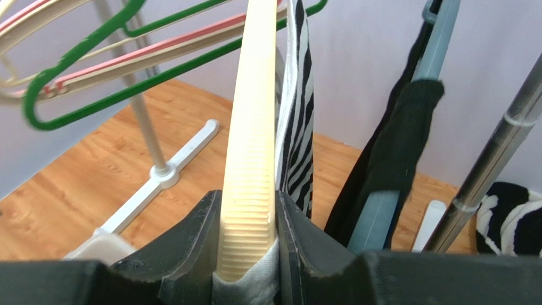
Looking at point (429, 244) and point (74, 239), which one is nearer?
point (429, 244)

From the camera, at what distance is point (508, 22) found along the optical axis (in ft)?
1.586

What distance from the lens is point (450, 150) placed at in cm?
66.0

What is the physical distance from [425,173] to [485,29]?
1.018 ft

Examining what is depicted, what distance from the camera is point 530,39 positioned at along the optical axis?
0.482 m

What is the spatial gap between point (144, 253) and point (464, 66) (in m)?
0.595

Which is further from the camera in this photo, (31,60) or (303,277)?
(31,60)

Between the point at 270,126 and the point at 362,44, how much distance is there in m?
0.538

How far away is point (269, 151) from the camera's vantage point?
13.6 centimetres

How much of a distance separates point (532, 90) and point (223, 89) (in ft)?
2.402

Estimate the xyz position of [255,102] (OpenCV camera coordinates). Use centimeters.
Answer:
(-0.7, -2.1, 14.7)

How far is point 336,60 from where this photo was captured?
673mm

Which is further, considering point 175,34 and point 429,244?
point 175,34

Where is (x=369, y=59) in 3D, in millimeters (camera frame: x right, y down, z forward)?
(175, -167, 634)

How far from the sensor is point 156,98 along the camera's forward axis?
0.943 m

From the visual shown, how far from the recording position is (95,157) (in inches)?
31.12

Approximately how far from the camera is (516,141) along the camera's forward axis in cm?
29.5
